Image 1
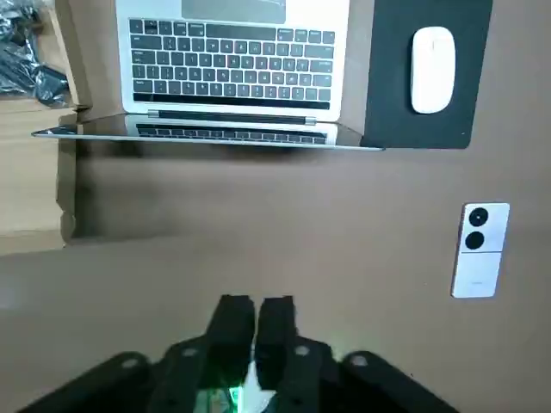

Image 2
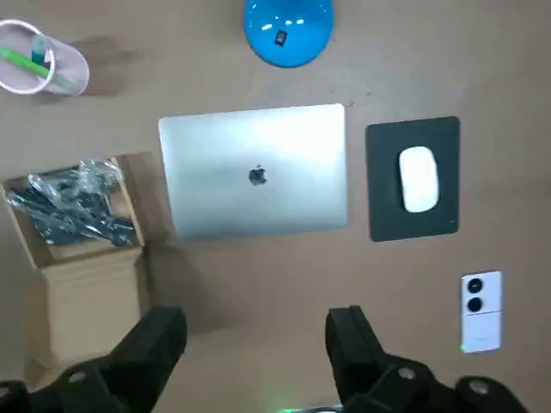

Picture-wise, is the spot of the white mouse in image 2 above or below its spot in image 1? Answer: below
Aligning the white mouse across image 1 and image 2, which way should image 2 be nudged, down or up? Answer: up
